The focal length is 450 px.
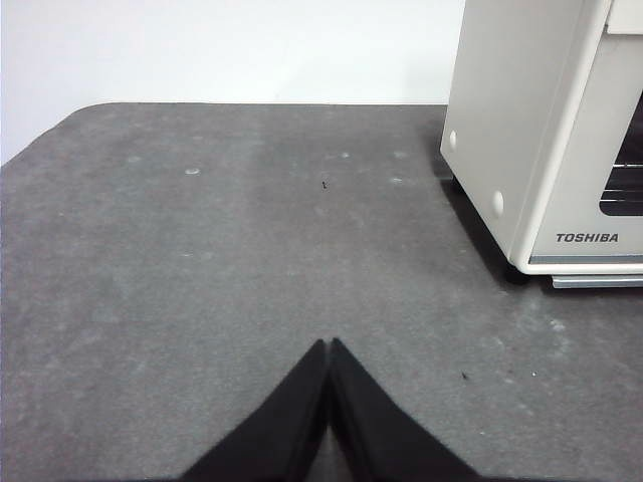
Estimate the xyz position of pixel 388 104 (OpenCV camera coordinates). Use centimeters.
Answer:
(9.1, -21.1, 70.5)

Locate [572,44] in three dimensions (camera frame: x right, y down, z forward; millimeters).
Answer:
(125, -102, 236)

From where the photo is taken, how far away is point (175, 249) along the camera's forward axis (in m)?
0.368

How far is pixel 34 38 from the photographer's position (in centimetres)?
62.7

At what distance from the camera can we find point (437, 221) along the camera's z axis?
41.4 centimetres

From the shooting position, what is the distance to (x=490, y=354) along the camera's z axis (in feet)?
0.921

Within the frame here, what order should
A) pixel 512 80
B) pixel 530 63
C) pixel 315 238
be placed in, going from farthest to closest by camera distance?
1. pixel 315 238
2. pixel 512 80
3. pixel 530 63

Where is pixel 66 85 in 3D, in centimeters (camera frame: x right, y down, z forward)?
(-38.1, -22.6, 66.5)

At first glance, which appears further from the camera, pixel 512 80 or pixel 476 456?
pixel 512 80

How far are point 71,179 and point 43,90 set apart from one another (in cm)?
29.0

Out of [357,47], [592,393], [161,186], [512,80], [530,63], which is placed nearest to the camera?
[592,393]

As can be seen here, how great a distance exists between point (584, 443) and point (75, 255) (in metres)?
0.363

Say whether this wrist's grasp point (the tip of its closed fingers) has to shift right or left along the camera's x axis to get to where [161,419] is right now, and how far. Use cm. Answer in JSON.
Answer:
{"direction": "left", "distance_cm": 8.8}

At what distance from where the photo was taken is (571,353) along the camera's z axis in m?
0.283

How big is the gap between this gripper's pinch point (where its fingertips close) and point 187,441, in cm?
14.5

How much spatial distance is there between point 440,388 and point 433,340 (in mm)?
37

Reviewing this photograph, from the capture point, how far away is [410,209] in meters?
0.431

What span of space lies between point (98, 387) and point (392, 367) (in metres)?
0.166

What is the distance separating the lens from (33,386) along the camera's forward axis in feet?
0.834

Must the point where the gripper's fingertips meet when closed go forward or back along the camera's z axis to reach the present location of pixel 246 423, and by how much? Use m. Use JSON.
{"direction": "back", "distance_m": 0.040}

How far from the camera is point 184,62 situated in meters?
0.657

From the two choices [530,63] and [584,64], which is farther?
[530,63]

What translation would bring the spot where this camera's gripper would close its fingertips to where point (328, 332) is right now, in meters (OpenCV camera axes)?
(-0.002, 0.029, 0.169)

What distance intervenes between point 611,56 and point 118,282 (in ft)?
1.100

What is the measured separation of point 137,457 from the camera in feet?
0.724

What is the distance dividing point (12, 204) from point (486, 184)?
42.1 centimetres

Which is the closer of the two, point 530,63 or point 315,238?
point 530,63
